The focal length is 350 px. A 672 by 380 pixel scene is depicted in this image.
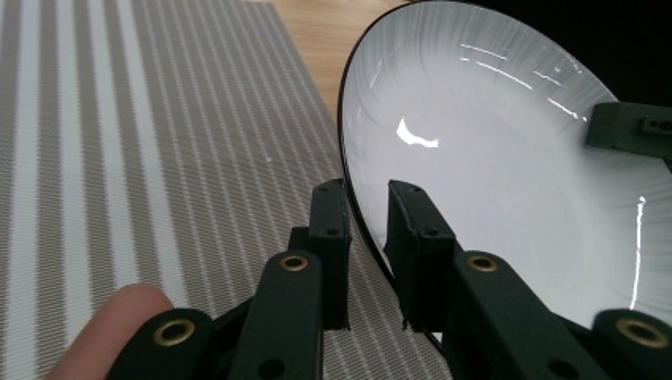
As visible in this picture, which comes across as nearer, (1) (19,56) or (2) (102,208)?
(2) (102,208)

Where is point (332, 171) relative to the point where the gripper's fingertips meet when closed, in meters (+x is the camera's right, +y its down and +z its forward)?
(-0.013, -0.023, 0.178)

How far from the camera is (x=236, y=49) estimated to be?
0.339 m

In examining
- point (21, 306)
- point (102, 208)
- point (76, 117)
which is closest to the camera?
point (21, 306)

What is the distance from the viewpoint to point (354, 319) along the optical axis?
0.226 m

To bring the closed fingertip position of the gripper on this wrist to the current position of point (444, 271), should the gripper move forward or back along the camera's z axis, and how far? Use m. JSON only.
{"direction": "back", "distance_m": 0.039}

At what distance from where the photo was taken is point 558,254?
6.79 inches

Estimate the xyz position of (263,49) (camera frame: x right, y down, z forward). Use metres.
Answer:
(-0.074, -0.144, 0.352)

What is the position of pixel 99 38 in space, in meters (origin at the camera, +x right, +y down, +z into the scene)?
(-0.197, -0.126, 0.284)

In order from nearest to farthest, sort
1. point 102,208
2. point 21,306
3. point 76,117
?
point 21,306 → point 102,208 → point 76,117

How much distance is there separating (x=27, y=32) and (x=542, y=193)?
1.238 ft

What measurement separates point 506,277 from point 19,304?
22.1 cm

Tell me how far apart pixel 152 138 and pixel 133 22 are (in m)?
0.138

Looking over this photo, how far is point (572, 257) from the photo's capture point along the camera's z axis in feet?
0.565

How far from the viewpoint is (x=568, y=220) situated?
18.1 cm

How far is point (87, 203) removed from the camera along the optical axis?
0.683 ft

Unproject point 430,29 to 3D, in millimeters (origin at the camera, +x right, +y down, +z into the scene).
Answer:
(50, -86, 182)

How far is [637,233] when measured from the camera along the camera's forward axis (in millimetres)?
173

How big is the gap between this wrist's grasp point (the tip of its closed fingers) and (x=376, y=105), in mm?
75

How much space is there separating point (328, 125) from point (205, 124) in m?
0.109

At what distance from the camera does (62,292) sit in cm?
17.9

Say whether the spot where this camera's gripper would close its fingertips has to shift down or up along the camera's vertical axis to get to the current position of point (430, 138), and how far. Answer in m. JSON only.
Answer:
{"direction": "up", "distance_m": 0.035}

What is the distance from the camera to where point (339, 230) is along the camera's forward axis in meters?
0.076

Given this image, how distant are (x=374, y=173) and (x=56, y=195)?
19.1cm

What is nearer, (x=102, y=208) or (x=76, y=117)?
(x=102, y=208)

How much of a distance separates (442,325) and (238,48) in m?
0.336

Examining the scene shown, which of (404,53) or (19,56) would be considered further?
(19,56)
